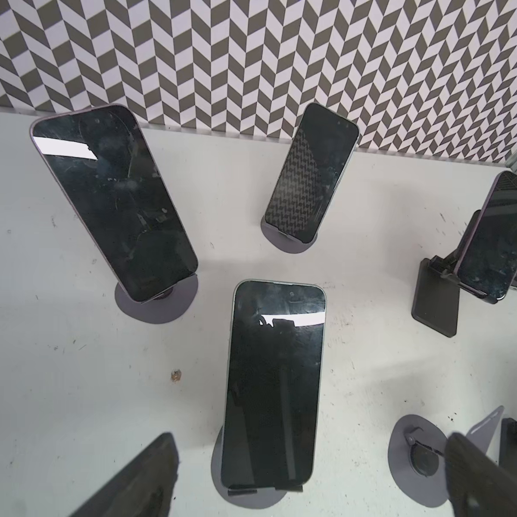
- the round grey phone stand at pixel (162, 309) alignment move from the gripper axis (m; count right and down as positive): (-0.155, 0.096)
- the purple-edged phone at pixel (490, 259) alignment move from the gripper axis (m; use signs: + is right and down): (0.249, 0.063)
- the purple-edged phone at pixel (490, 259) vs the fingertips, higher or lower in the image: higher
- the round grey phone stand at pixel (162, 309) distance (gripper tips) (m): 0.284
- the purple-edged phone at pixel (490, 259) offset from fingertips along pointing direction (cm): 28.1
